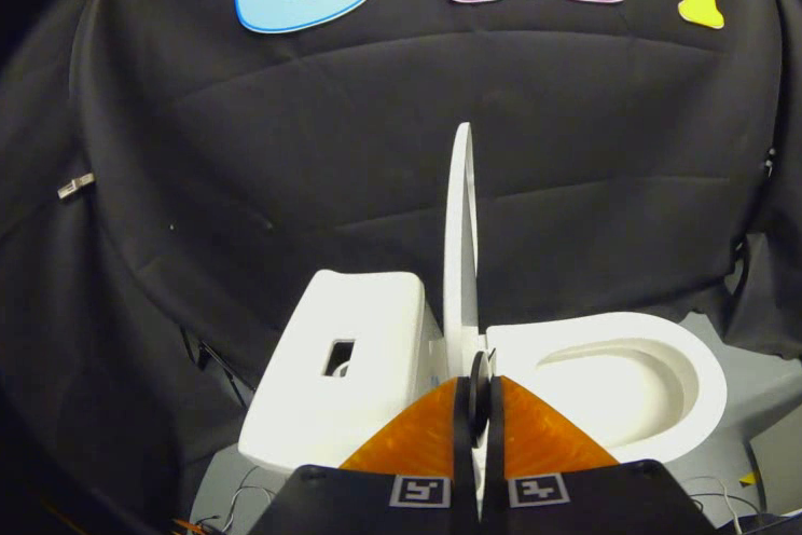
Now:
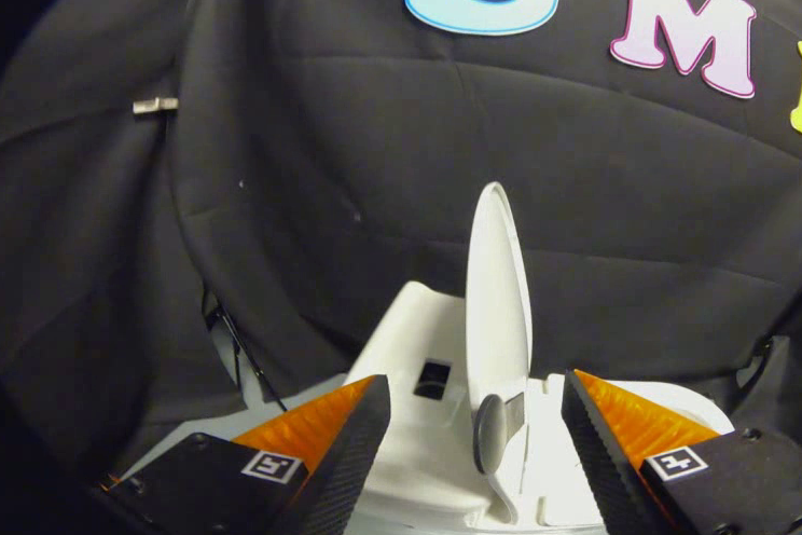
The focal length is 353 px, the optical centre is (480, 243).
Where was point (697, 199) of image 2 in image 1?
[597, 114]
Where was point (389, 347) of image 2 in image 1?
[305, 338]
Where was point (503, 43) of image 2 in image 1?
[340, 25]
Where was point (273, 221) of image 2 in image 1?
[208, 251]
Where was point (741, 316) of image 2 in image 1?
[698, 223]
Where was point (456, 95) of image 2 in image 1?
[312, 86]
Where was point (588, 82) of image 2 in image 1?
[435, 32]
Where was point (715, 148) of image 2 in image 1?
[598, 58]
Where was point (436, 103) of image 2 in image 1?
[296, 99]
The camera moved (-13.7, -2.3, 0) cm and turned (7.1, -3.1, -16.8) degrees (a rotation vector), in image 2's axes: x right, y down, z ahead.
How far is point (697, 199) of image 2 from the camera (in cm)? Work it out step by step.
Match in image 1: (597, 114)
Lens distortion: too large to triangulate
Depth by eye ≈ 67.5 cm
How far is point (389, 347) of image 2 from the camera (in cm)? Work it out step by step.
Match in image 1: (305, 338)
Lens distortion: too large to triangulate
Depth by eye ≈ 40.6 cm
